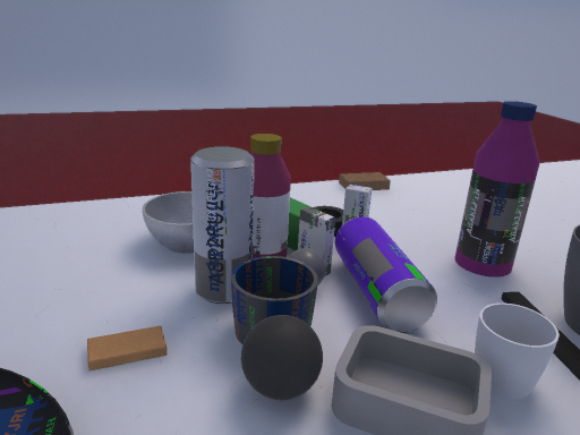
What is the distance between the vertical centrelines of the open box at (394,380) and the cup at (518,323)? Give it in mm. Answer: 84 mm
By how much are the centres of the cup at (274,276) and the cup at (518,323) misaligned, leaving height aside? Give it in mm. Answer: 183 mm
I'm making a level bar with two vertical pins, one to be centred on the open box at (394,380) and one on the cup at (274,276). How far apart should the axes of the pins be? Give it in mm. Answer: 125 mm
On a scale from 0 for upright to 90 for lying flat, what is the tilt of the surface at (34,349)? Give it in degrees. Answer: 90°
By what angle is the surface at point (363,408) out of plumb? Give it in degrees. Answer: 0°
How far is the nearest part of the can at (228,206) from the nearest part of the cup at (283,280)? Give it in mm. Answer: 14 mm
